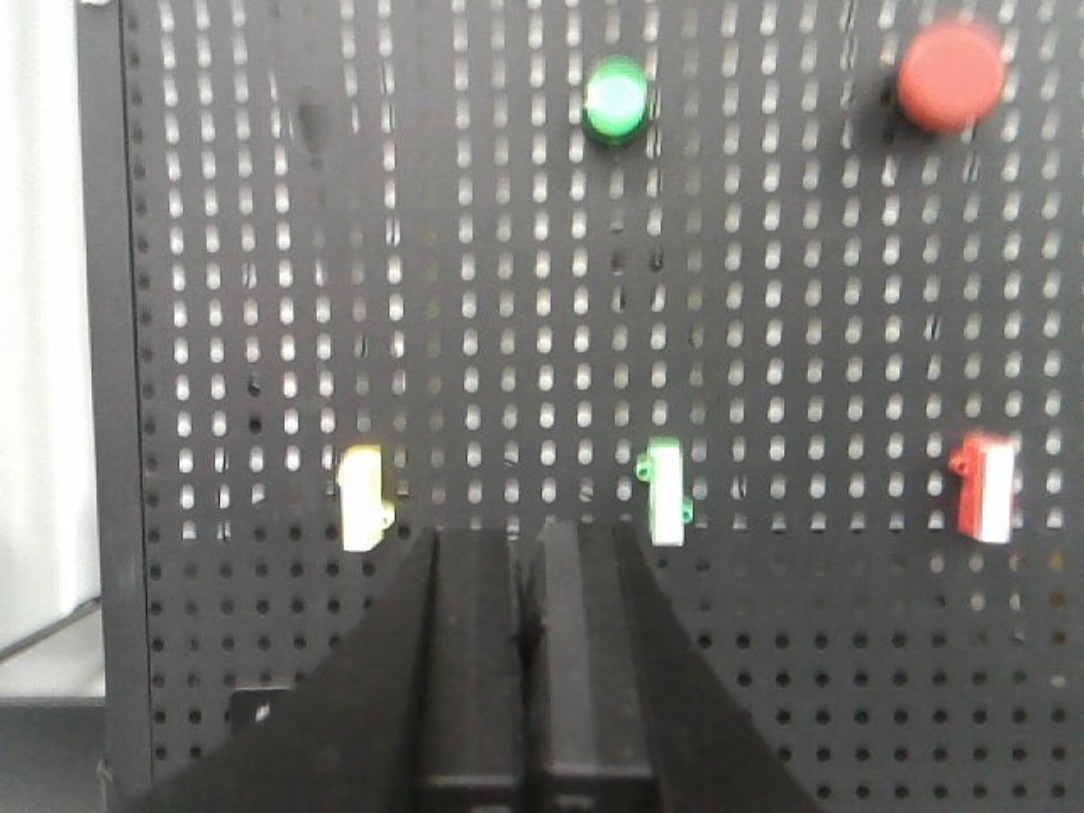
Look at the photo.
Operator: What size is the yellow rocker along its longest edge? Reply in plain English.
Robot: Measured along its longest side, the yellow rocker is about 4.4 cm.
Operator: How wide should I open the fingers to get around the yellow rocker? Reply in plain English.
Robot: The real-world width of the yellow rocker is close to 1.8 cm.
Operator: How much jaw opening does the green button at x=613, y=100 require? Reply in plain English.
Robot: The green button at x=613, y=100 has a width of 2.5 cm.
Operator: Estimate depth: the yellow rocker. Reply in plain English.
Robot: The yellow rocker is at a depth of 34.6 cm.
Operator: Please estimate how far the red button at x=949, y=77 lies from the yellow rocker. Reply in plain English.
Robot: Measured in 3D, the distance from the red button at x=949, y=77 to the yellow rocker is 28.2 cm.
